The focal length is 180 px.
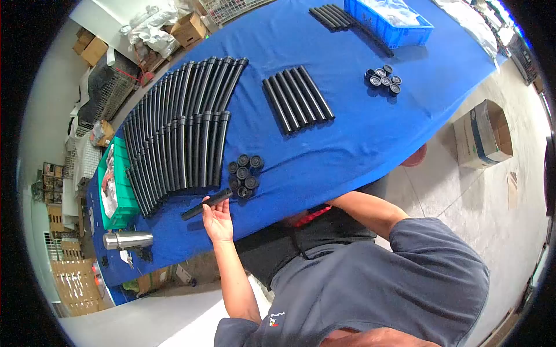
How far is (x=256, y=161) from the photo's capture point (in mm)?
474

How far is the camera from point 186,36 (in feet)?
4.37

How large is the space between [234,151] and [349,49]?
1.773 ft

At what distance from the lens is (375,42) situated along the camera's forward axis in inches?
18.04

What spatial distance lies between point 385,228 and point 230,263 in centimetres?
39.9

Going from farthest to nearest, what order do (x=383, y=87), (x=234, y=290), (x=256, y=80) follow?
(x=256, y=80), (x=383, y=87), (x=234, y=290)

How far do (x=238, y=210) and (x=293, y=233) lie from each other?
0.613 feet

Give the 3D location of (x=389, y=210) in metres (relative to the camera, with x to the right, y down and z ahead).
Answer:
(0.230, 0.078, 0.347)

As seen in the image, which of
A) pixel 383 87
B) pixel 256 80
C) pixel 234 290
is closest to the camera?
pixel 234 290

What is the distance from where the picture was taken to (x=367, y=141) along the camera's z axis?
442 millimetres

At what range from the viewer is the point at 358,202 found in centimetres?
40.5

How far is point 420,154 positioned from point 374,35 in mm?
672

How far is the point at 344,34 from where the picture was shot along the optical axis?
19.44 inches

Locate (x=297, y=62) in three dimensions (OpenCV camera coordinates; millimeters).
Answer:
(31, -387, 514)

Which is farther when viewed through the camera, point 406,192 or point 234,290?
point 406,192

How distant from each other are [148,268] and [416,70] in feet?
4.63

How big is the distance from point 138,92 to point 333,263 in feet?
10.72

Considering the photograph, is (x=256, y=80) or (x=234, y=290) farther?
(x=256, y=80)

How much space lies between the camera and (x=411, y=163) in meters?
0.81

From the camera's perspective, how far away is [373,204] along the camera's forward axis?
375 mm

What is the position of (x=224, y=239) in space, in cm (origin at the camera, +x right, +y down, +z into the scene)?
(-17.5, 17.5, 44.2)

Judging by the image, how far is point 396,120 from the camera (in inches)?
16.83
